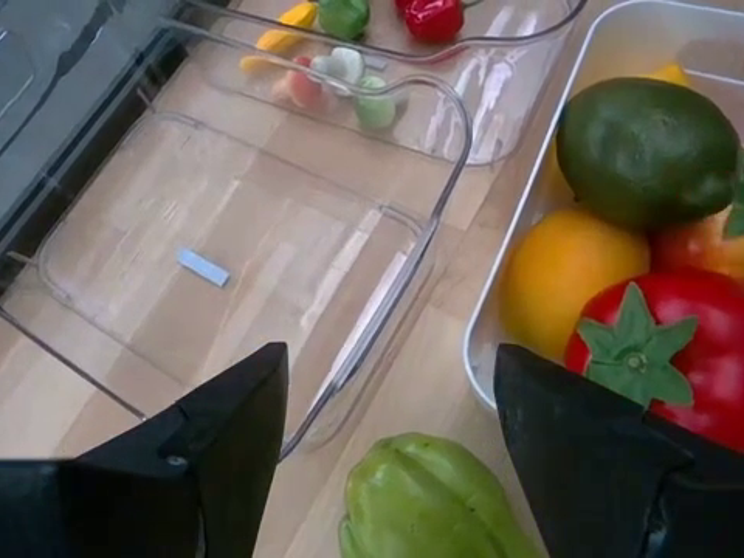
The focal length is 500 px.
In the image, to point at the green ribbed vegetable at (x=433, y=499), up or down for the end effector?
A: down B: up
A

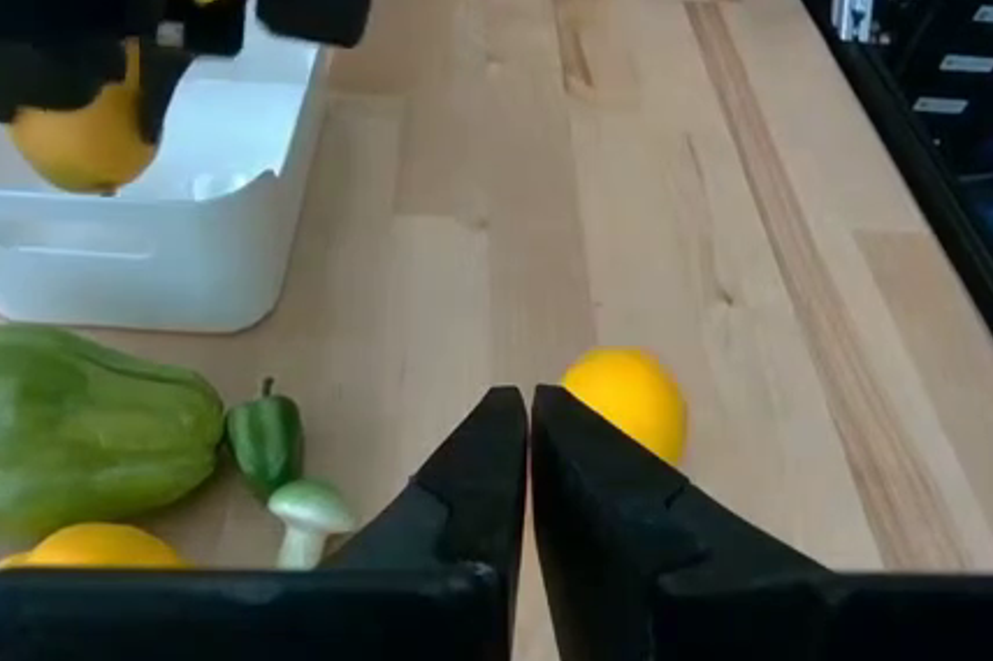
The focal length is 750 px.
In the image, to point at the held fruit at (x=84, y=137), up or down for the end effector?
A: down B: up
B

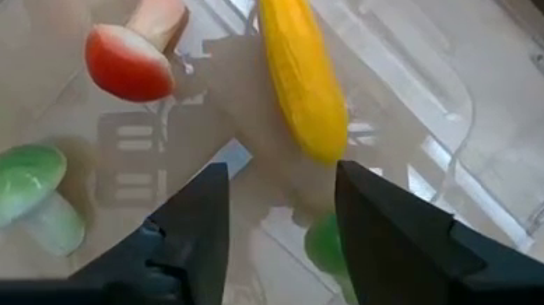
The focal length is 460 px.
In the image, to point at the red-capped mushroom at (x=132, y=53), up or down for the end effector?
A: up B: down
A

